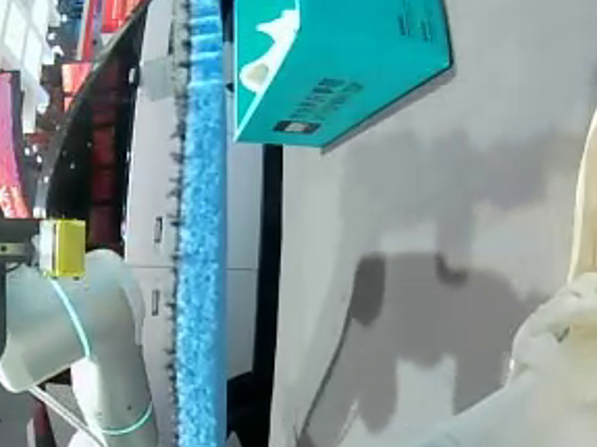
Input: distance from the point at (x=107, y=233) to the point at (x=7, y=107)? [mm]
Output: 4905mm
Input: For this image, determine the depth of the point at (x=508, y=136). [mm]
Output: 291mm
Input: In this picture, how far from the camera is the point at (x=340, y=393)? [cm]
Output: 56.1cm
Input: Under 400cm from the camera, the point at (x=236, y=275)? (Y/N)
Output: Y
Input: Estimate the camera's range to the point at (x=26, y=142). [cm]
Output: 576.0cm
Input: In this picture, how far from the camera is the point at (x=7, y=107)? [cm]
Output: 560.8cm
